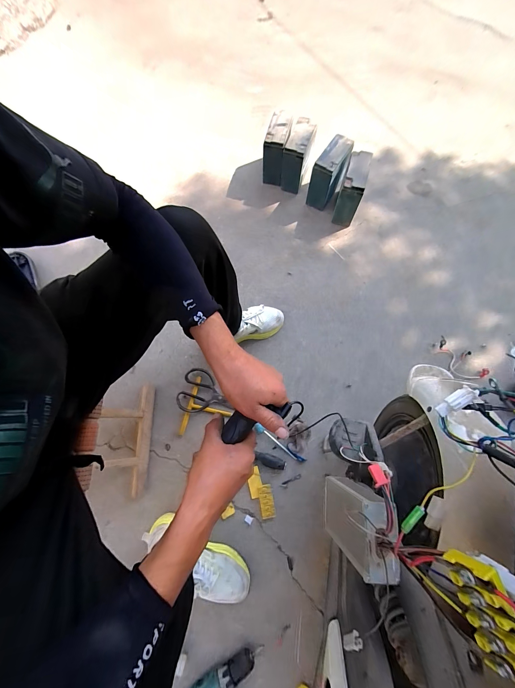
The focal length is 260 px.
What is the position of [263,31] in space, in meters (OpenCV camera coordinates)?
(0.028, -1.481, 1.229)

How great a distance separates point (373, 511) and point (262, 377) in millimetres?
214

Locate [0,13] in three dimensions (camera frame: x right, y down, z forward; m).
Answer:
(-1.130, -1.450, 1.138)

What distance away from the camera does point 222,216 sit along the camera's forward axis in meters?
1.02

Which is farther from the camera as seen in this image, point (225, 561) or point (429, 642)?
point (225, 561)

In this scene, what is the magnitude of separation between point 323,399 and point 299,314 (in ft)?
0.97

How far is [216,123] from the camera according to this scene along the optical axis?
3.915 ft

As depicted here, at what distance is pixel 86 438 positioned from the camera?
0.49 metres

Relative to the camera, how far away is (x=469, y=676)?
0.820 feet

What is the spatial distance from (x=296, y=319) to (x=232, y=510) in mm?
598

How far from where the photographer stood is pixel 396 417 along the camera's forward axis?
1.848 ft

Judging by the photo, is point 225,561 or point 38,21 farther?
point 38,21

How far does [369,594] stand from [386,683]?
83mm

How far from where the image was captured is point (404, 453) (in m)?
0.49

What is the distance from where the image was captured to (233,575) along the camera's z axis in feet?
2.01

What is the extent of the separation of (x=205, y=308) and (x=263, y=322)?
0.49 m

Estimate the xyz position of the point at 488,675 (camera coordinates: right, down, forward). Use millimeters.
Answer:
(222, 319, 249)

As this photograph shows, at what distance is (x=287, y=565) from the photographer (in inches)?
25.90

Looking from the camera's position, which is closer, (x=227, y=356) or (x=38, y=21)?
(x=227, y=356)

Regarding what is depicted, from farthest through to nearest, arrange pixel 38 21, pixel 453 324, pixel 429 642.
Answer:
pixel 38 21
pixel 453 324
pixel 429 642

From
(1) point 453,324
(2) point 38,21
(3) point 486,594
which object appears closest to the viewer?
(3) point 486,594

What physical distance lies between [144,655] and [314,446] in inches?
23.36

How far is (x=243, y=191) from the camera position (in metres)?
1.05
